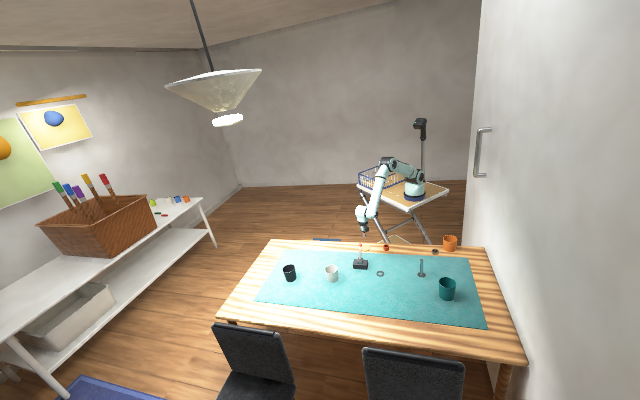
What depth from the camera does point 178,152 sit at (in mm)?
4352

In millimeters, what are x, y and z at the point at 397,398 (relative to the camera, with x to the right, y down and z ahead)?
(368, 944, 1274)

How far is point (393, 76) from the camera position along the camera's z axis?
4.08 meters

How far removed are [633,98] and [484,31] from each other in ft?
5.09

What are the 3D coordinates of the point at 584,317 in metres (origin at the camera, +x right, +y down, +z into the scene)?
(0.795, 0.353, 0.805)

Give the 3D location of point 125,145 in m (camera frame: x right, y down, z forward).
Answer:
(-2.571, -0.720, 3.542)

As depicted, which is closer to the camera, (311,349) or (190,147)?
(311,349)

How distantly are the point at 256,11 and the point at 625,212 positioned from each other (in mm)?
3368

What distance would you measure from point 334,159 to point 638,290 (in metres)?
4.50

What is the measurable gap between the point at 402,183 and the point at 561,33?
164.7 cm

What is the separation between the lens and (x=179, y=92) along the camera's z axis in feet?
3.78

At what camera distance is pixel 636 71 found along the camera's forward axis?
0.61 meters

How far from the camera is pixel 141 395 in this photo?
208.0cm

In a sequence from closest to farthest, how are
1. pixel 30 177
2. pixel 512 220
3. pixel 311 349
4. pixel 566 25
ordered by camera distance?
1. pixel 566 25
2. pixel 512 220
3. pixel 311 349
4. pixel 30 177

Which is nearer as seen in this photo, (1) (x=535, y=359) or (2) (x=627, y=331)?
(2) (x=627, y=331)

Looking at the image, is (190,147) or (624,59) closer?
(624,59)

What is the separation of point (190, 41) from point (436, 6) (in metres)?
3.48

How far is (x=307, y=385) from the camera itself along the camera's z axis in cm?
196.6

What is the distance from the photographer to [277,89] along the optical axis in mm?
4670

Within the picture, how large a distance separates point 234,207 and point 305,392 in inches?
143.35

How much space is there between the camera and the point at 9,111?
2.52 m

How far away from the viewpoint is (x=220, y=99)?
3.916ft

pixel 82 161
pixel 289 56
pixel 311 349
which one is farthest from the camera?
pixel 289 56
